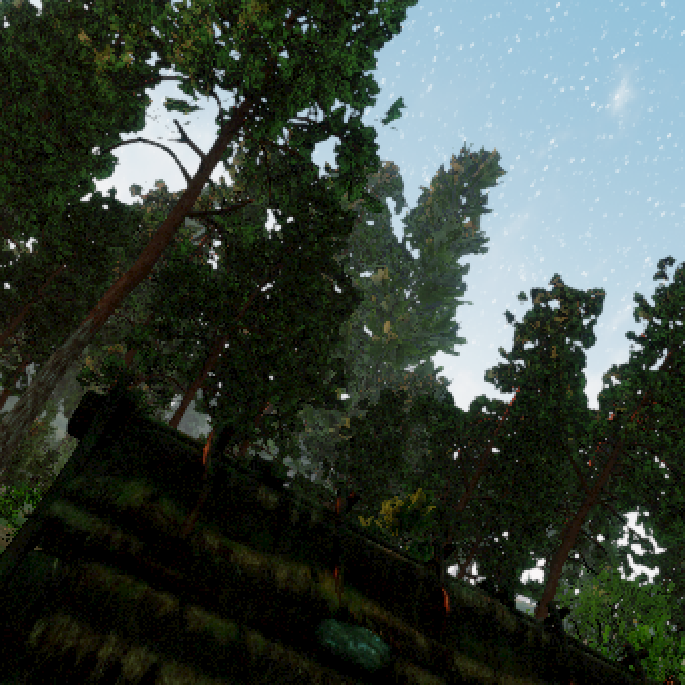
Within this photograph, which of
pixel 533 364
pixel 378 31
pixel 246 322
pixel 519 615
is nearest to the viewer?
pixel 519 615

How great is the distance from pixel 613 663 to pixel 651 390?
133 feet

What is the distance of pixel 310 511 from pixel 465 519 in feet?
127

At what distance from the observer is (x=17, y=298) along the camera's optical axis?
46.0 meters

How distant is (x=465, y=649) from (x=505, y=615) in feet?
3.33

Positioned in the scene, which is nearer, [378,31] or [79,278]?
[378,31]

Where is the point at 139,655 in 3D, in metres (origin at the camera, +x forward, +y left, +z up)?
(5.48, 1.85, -2.86)

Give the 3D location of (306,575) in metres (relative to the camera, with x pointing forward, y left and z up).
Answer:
(7.46, 0.44, -2.85)

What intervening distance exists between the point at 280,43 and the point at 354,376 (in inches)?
1780

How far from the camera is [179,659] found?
225 inches

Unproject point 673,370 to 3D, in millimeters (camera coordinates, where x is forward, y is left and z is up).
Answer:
(47283, -24480, -2333)

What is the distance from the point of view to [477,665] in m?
7.73

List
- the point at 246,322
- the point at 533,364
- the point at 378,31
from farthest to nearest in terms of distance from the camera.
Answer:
the point at 533,364 → the point at 378,31 → the point at 246,322

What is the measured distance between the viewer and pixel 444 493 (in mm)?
53955

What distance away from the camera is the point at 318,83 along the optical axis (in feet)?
126

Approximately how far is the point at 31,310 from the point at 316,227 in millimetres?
21742

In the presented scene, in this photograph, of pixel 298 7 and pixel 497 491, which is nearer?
pixel 298 7

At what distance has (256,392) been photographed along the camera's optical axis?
39051 mm

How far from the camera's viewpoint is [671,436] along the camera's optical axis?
147 feet

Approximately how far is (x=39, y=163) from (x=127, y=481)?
4416 centimetres

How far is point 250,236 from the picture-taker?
44110 mm

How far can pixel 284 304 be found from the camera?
39320 millimetres
